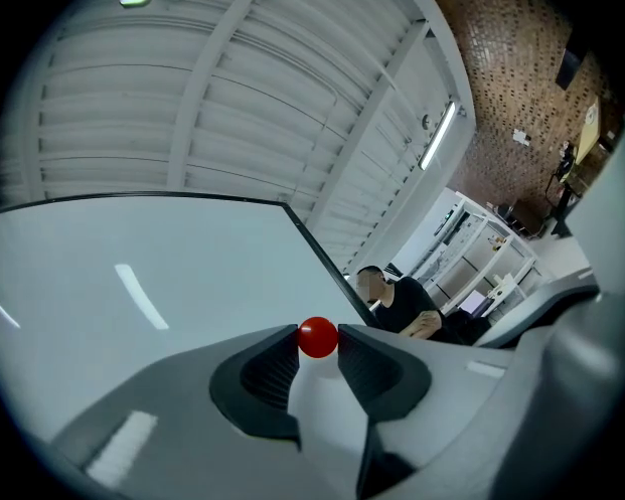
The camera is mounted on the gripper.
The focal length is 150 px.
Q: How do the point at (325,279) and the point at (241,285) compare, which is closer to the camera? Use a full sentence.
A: Between the point at (325,279) and the point at (241,285), the one closer to the camera is the point at (241,285).
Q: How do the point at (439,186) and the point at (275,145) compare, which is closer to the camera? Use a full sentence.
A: Between the point at (439,186) and the point at (275,145), the one closer to the camera is the point at (275,145).
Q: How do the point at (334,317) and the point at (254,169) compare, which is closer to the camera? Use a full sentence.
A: Between the point at (334,317) and the point at (254,169), the one closer to the camera is the point at (334,317).
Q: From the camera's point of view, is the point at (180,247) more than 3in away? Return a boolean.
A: true
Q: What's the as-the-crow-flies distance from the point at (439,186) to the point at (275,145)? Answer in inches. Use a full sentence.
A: Taking depth into account, the point at (439,186) and the point at (275,145) are 113.5in apart.
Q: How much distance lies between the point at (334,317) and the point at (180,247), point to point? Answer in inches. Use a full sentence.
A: As the crow flies, the point at (334,317) to the point at (180,247) is 7.8in.
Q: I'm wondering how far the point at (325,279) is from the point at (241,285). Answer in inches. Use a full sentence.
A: The distance from the point at (241,285) to the point at (325,279) is 4.1in.
